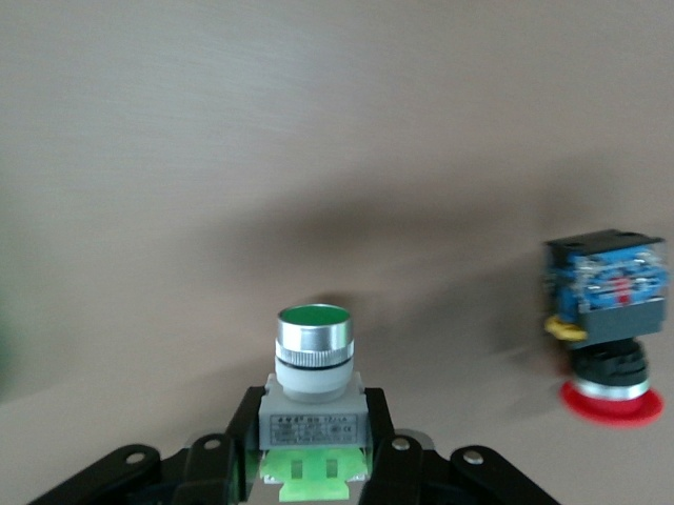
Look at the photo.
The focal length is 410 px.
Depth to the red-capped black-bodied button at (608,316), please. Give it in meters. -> 0.163m
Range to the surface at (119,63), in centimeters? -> 15.2cm
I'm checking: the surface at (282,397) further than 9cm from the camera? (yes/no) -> yes
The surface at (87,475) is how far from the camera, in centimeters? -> 10.1cm
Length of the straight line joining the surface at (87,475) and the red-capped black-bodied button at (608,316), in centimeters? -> 18.4cm
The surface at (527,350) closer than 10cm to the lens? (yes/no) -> no
